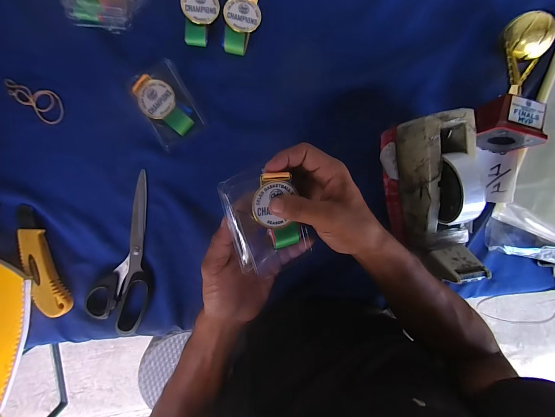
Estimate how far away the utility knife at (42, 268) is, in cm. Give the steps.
Edges: (18, 207), (62, 315)
Physical span across the line of sight ~ 15.6 cm
Span in pixels = sqrt((62 - 18)**2 + (315 - 207)**2) = 117 px
Focal length ~ 280 px
Distance from the camera = focal length * physical span / span in pixels = 280 * 15.6 / 117 = 37.3 cm
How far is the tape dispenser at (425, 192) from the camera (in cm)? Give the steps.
Edges: (436, 112), (457, 283)
Physical span across the line of sight ~ 21.9 cm
Span in pixels = sqrt((457 - 436)**2 + (283 - 112)**2) = 172 px
Distance from the camera = focal length * physical span / span in pixels = 280 * 21.9 / 172 = 35.7 cm
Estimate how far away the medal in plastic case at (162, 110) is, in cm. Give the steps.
Edges: (146, 70), (187, 137)
Physical span across the line of sight ~ 10.8 cm
Span in pixels = sqrt((187 - 146)**2 + (137 - 70)**2) = 79 px
Distance from the camera = focal length * physical span / span in pixels = 280 * 10.8 / 79 = 38.3 cm
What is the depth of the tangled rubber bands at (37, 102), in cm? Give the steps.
Edges: (5, 79), (60, 122)
Physical span across the line of sight ~ 9.4 cm
Span in pixels = sqrt((60 - 5)**2 + (122 - 79)**2) = 70 px
Distance from the camera = focal length * physical span / span in pixels = 280 * 9.4 / 70 = 37.6 cm
